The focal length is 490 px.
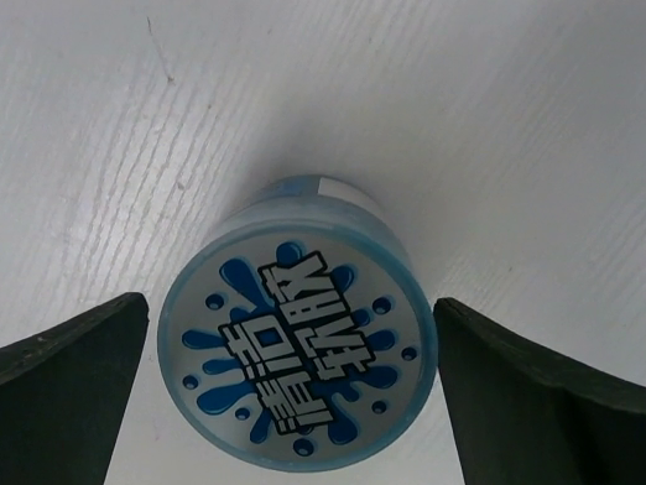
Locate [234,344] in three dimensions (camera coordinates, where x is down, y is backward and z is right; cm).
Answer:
(2.3, -10.8, -2.0)

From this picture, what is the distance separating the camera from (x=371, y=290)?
10.4cm

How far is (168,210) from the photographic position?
16.9 cm

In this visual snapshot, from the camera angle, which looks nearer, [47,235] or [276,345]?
[276,345]

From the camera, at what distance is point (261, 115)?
160 mm

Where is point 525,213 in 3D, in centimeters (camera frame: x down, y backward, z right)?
(-1.0, -16.7, 6.9)

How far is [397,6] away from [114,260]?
129mm

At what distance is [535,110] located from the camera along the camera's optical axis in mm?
158

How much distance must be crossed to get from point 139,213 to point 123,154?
2.1 cm

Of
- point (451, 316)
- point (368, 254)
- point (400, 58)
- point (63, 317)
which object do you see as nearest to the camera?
point (368, 254)

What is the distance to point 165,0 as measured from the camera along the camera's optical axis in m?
0.150

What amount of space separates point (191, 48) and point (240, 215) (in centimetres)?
7.2

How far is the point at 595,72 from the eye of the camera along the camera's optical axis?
15.4cm

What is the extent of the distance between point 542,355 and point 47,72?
6.59 inches

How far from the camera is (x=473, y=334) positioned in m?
0.116

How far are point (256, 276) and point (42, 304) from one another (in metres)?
0.122

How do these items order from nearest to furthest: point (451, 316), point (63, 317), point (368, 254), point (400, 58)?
point (368, 254)
point (451, 316)
point (400, 58)
point (63, 317)

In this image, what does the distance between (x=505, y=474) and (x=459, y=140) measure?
0.103 m

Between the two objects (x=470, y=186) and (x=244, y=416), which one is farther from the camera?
(x=470, y=186)

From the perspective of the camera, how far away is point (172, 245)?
6.78 inches

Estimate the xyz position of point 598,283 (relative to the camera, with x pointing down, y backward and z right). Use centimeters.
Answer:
(1.5, -17.4, 9.8)

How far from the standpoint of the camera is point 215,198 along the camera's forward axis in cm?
16.7

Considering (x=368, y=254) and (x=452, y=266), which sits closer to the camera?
(x=368, y=254)
